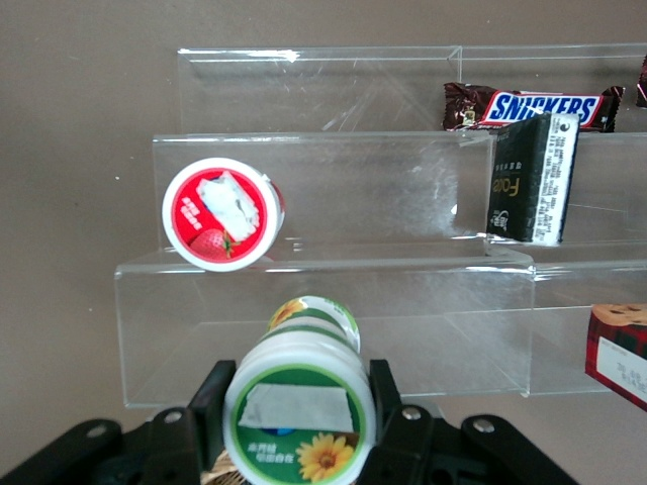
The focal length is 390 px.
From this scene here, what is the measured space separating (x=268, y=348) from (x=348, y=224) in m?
0.152

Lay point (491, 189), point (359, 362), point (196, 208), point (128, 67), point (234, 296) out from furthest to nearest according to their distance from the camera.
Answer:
point (128, 67), point (491, 189), point (234, 296), point (196, 208), point (359, 362)

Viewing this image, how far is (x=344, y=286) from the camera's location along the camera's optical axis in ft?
0.705

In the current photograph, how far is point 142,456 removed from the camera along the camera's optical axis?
0.090 meters

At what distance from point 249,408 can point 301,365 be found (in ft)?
0.072

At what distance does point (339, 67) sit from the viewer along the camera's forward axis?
1.130 ft

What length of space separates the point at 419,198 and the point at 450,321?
94mm

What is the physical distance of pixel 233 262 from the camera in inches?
7.35

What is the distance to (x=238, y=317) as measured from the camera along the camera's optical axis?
8.48 inches

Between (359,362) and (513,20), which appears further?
(513,20)

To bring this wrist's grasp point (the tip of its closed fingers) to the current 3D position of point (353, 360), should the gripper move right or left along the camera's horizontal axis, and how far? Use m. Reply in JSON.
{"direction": "right", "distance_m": 0.018}

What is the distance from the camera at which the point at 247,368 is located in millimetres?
128

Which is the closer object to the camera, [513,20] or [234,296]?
[234,296]

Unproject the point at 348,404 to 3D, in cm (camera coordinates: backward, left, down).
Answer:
(-12.5, -0.6, 5.2)

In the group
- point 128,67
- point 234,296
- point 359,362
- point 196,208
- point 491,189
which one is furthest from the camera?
point 128,67

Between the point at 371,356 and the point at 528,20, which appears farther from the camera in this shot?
the point at 528,20

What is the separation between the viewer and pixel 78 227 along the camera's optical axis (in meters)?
0.350

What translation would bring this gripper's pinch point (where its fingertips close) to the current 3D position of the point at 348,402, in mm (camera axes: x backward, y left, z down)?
(30, -16, -2)

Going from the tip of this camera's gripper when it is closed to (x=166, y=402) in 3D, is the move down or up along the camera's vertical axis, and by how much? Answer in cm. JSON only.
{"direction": "down", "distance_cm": 3.6}

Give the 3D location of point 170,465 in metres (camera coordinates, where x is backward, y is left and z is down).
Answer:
(-0.081, 0.033, 0.047)

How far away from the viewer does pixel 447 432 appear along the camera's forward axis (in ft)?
0.338

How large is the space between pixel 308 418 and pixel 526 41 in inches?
14.83

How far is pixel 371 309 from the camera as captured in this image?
21.7cm

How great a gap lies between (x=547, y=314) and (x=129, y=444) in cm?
21.5

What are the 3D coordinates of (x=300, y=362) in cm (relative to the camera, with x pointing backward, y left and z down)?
(-12.6, 0.9, 3.9)

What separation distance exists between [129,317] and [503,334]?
0.208 metres

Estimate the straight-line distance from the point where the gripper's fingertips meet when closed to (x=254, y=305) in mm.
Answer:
70
